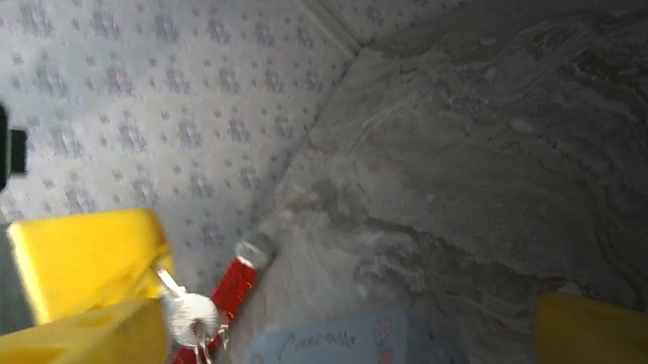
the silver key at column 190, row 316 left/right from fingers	5.0 cm to the left
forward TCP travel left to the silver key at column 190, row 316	3.2 cm
